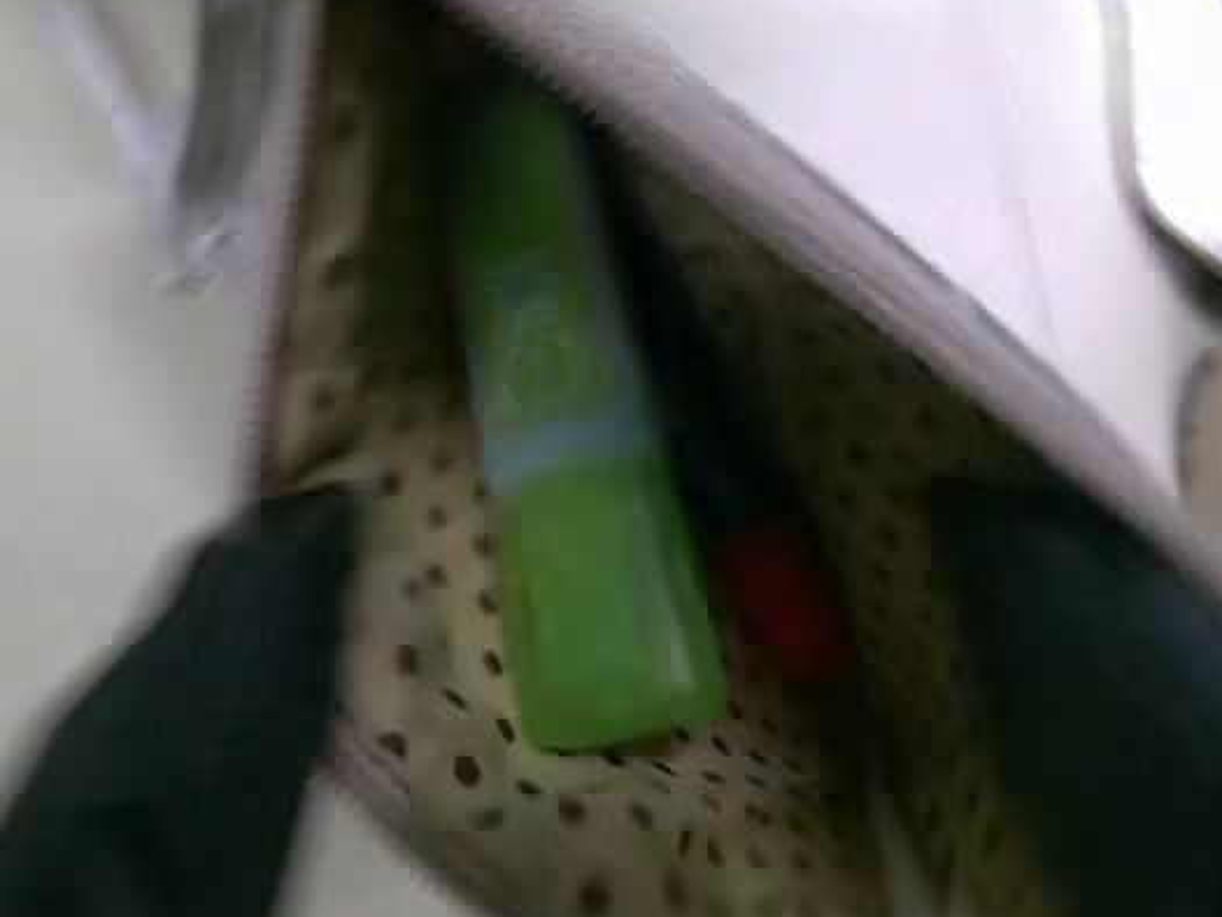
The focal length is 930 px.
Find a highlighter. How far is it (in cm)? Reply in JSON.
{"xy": [571, 531], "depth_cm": 10.8}
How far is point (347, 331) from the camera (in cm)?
10.6
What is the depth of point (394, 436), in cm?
11.5
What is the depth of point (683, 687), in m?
0.103
